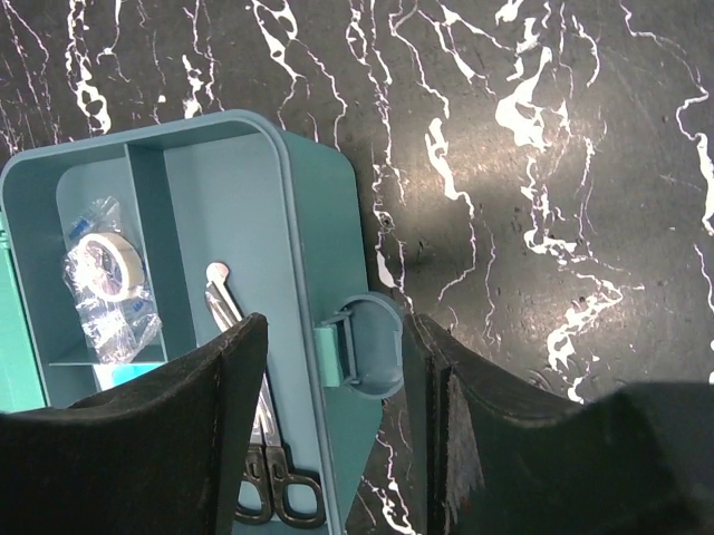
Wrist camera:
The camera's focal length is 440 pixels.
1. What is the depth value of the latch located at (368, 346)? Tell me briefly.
Close to 8 inches.
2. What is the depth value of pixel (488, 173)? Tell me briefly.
Close to 11 inches.
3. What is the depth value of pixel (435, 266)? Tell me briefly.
Close to 12 inches.
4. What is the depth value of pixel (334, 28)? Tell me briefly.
Close to 11 inches.
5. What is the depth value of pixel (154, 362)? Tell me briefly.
Close to 9 inches.
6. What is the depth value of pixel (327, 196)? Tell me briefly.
Close to 9 inches.
